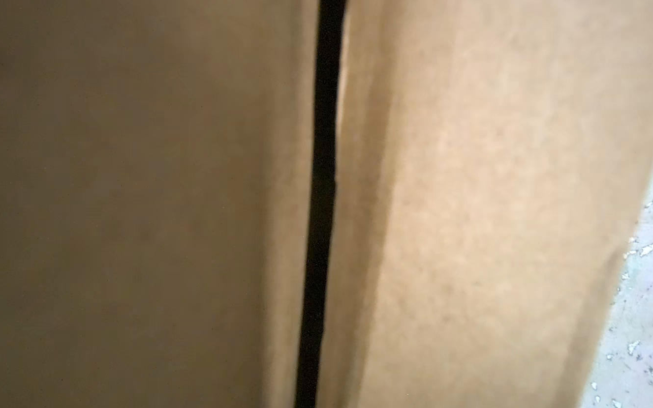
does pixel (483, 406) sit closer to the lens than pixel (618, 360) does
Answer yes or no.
yes

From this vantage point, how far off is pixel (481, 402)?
Close to 4.4 cm.

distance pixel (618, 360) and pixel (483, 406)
I'd say 23.9 cm.

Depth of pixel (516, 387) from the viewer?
About 4.4 cm.

